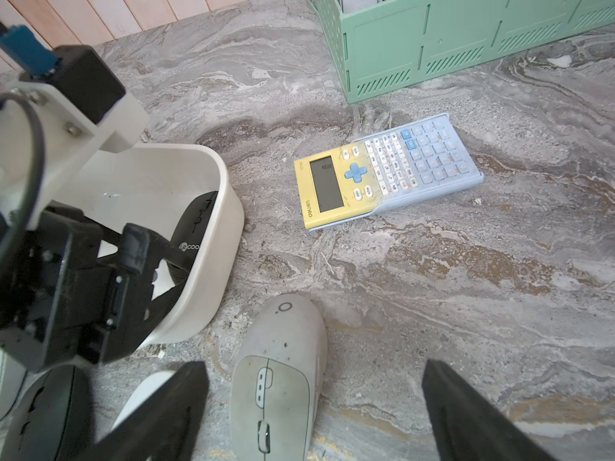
deeper of the spot at [551, 106] and the spot at [509, 330]: the spot at [551, 106]
the spot at [240, 100] depth estimate: 365 mm
the spot at [551, 106]–the spot at [106, 329] distance: 409 mm
estimated 3D distance, the spot at [509, 330] to the spot at [300, 15]: 494 mm
nearer to lens (the spot at [217, 242] / the spot at [106, 329]): the spot at [106, 329]
lens-to-spot at [300, 15] distance: 424 mm
real distance the spot at [17, 34] to the spot at [240, 100]: 251 mm
range to the spot at [17, 34]: 132 mm
